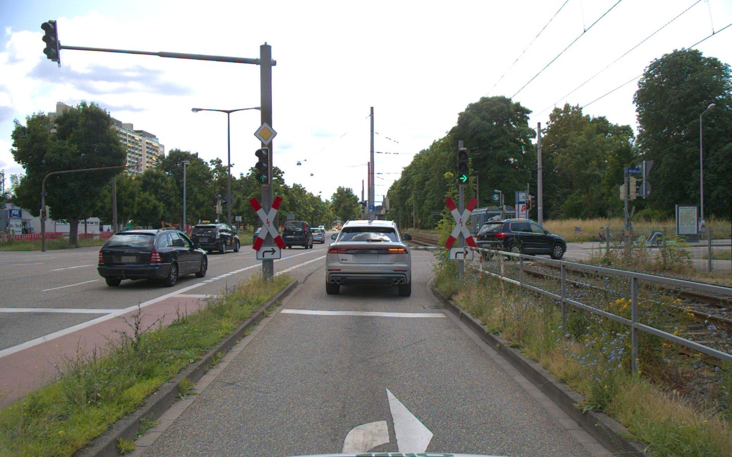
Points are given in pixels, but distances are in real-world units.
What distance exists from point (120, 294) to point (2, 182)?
50.0 m

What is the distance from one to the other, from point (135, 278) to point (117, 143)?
42905 millimetres

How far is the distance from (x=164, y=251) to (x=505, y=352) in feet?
33.9

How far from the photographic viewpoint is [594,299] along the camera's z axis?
22.2 feet

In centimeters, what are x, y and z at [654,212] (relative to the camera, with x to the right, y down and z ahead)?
(3272, -136, 7137)

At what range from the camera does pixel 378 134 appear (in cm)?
5041

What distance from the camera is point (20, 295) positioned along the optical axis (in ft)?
45.1

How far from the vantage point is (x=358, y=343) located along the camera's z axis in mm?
8325

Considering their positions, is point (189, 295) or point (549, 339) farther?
point (189, 295)

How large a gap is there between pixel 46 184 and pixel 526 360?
172 ft

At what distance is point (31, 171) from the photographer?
1965 inches

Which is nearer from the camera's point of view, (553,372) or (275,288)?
(553,372)

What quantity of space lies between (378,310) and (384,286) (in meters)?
2.22

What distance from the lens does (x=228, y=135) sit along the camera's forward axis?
47.9m

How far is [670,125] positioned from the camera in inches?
2463

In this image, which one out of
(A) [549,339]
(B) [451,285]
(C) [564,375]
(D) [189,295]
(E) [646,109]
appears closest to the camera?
(C) [564,375]

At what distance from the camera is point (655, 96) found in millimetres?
64525

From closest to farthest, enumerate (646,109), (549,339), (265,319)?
(549,339) < (265,319) < (646,109)

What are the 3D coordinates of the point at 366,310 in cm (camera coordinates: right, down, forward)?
(-11, 157, 1185)

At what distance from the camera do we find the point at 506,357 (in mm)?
7643

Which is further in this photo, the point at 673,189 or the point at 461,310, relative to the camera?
the point at 673,189

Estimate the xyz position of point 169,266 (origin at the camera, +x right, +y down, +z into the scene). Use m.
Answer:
(-5.12, 1.02, 15.57)

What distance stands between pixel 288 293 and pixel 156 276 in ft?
10.8
